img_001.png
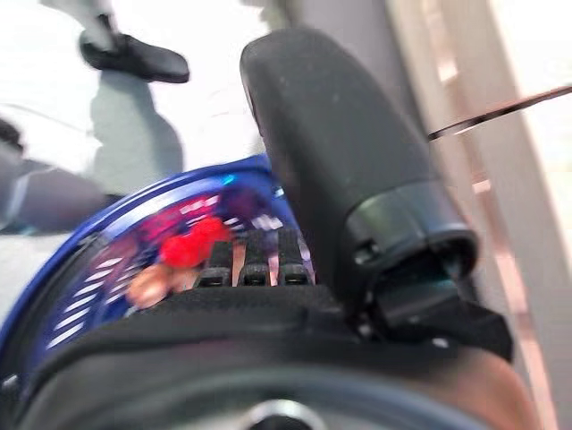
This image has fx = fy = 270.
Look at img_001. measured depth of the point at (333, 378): 5 centimetres
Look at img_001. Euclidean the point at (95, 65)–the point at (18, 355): 49 centimetres
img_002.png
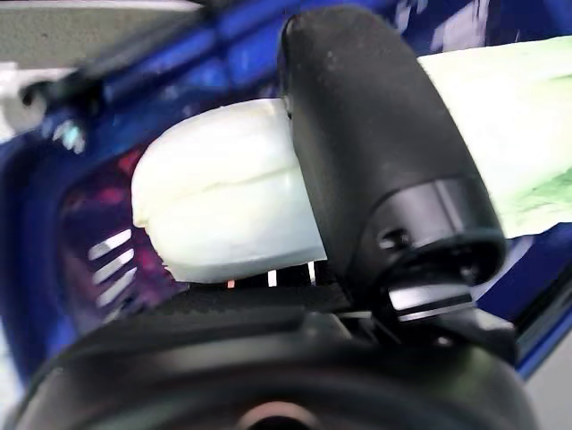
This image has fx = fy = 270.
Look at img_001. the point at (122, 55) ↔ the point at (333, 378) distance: 61 centimetres
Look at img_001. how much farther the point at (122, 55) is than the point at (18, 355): 30 centimetres
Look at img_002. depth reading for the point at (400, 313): 5 centimetres
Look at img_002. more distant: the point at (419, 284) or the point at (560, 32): the point at (560, 32)
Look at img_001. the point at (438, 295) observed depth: 6 centimetres
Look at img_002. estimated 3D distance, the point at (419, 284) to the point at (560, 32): 30 centimetres
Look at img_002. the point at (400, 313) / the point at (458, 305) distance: 1 centimetre
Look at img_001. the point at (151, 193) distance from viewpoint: 23 centimetres
